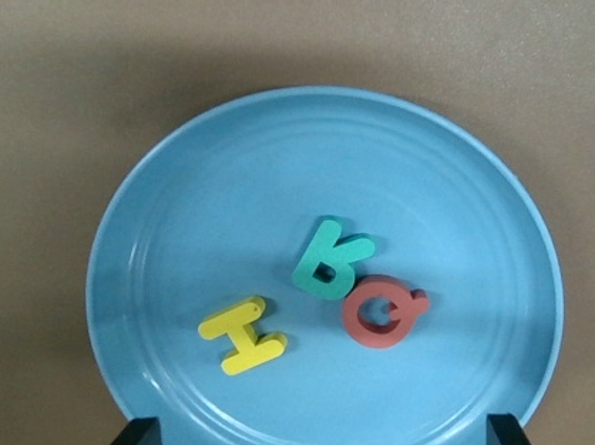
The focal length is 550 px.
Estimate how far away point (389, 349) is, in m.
0.252
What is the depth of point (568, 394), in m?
0.262
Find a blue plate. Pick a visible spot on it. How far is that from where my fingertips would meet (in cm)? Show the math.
Where the fingertips would meet: pixel (325, 422), depth: about 16.4 cm
Blue plate: pixel (145, 236), depth: about 23.1 cm
Ahead = object depth - fingertip depth = 23.1 - 16.4 = 6.7 cm
Right of the fingertips: about -8.0 cm
Down from the fingertips: about -5.4 cm
Total distance = sqrt(ahead^2 + right^2 + down^2) = sqrt(6.7^2 + (-8.0)^2 + (-5.4)^2) = 11.7 cm
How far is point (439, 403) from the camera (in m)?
0.257
